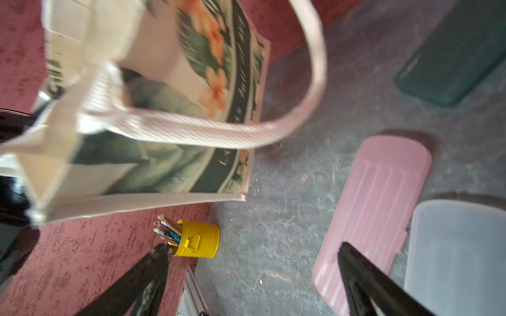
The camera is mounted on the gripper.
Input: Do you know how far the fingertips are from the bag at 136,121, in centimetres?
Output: 9.9 centimetres from the fingertips.
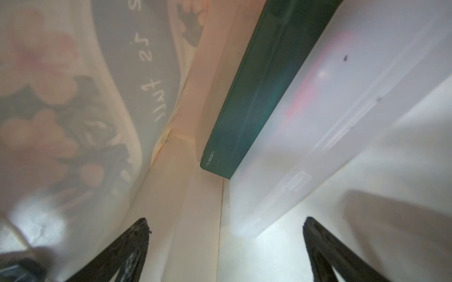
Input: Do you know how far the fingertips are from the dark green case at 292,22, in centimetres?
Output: 14.8 centimetres from the fingertips.
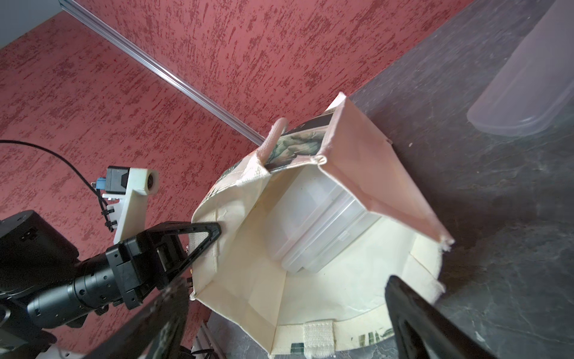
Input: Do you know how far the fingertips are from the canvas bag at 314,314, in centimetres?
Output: 23.2 centimetres from the fingertips.
